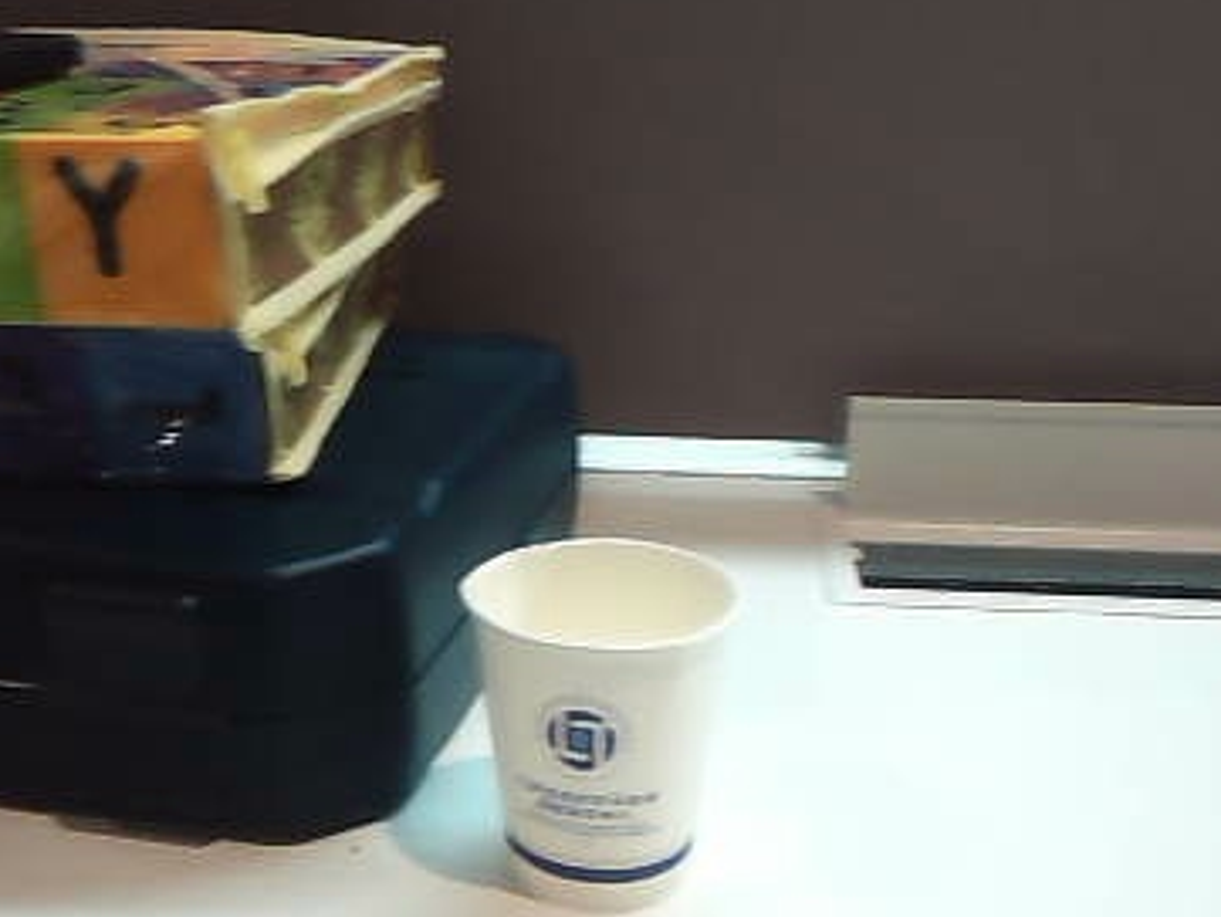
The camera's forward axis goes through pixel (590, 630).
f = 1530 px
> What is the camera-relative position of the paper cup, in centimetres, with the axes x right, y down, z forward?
[-0.4, 0.5, 37.8]
